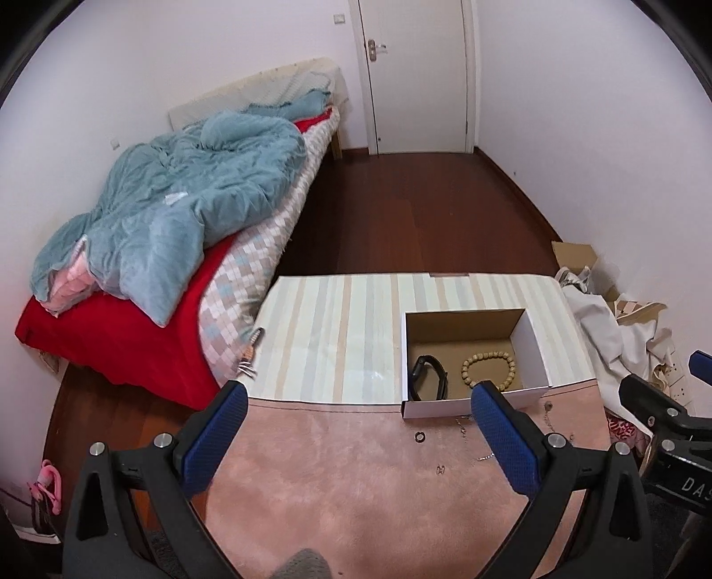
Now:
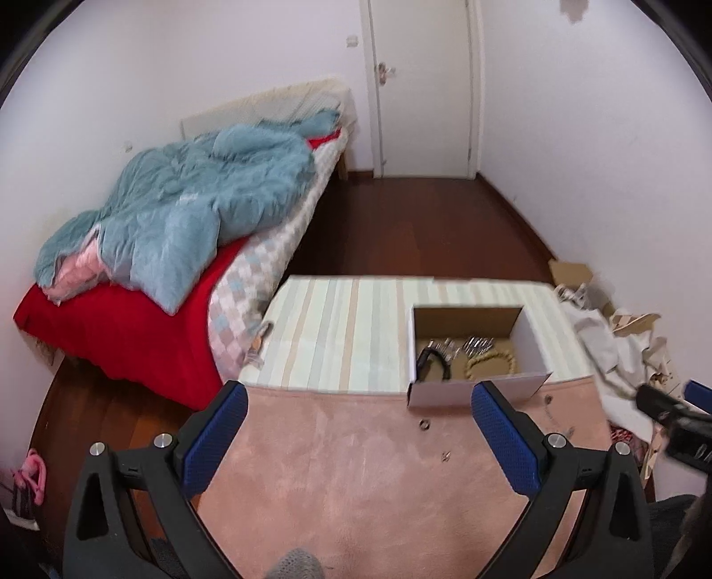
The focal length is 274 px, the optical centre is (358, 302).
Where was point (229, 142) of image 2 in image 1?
[216, 131]
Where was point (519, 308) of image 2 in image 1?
[522, 310]
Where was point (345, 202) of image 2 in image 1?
[340, 182]
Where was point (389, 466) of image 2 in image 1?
[384, 478]
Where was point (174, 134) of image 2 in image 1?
[162, 126]
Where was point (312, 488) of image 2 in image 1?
[310, 501]
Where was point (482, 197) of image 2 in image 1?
[481, 173]
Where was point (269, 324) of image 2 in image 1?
[261, 330]
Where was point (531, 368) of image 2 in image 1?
[531, 374]
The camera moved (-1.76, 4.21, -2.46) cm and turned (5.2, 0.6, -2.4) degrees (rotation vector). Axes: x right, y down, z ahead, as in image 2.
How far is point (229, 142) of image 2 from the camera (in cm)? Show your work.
In image 1: (216, 131)
Lens distortion: too large to triangulate
Depth by eye ≈ 111.1 cm
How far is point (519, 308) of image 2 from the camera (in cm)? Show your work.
In image 1: (522, 310)
Lens distortion: too large to triangulate
Depth by eye ≈ 35.5 cm
